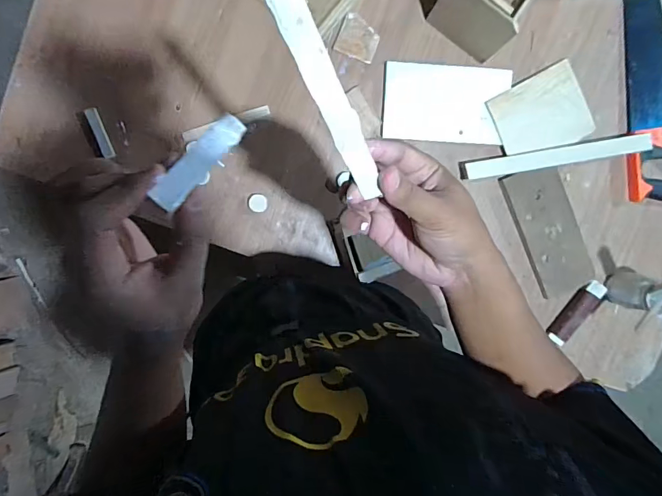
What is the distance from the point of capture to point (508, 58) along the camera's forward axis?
690 mm

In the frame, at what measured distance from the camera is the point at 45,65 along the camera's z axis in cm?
64.5

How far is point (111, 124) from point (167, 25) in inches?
7.08

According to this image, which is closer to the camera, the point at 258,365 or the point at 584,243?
the point at 258,365

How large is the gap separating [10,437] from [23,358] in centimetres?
25.7

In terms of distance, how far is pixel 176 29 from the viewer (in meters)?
0.664

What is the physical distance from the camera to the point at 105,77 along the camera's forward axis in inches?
25.75

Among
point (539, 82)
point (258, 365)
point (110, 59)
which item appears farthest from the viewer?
point (539, 82)

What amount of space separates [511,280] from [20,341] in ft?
4.990

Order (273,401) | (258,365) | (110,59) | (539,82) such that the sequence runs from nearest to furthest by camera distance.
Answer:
(273,401), (258,365), (110,59), (539,82)

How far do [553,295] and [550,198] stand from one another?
169 millimetres

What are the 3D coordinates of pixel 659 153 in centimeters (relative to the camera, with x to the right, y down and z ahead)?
(56.6, -16.1, 73.8)

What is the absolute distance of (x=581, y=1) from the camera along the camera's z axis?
2.306 ft

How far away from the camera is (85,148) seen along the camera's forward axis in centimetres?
66.1

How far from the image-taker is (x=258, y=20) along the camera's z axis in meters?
0.668

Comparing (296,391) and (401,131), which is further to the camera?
(401,131)

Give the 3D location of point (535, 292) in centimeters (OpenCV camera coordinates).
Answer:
(36.1, 7.9, 74.7)

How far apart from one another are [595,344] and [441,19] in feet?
2.088

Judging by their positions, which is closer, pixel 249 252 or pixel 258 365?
pixel 258 365

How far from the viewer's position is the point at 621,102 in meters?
0.737

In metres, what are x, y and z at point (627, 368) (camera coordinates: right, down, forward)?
(0.555, 0.228, 0.794)

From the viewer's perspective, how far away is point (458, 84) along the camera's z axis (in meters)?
0.702

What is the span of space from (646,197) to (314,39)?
0.767 m
